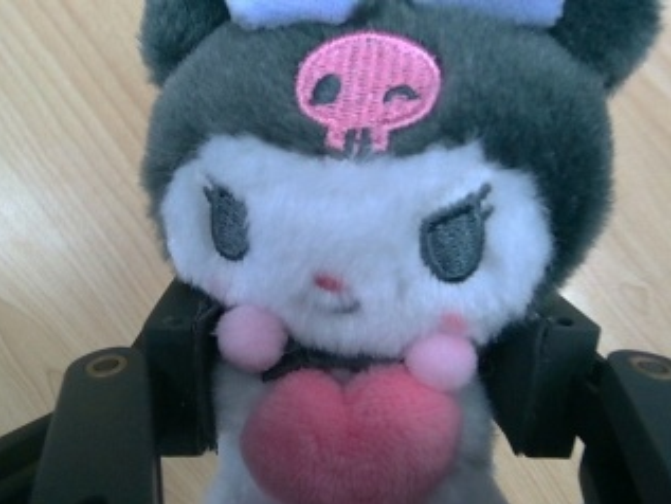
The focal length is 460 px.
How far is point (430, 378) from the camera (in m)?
0.07
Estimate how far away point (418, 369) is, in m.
0.07
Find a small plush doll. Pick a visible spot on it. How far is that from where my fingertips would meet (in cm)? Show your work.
Where the fingertips would meet: pixel (342, 280), depth ≈ 11.2 cm
Small plush doll: pixel (379, 153), depth ≈ 6.4 cm
Forward = object depth - fingertip depth = 6.4 - 11.2 = -4.8 cm
Right of the fingertips ≈ 0.1 cm
Down from the fingertips ≈ -2.0 cm
Straight-line distance = √(forward² + right² + down²) = √((-4.8)² + 0.1² + (-2.0)²) = 5.2 cm
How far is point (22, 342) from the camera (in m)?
0.26
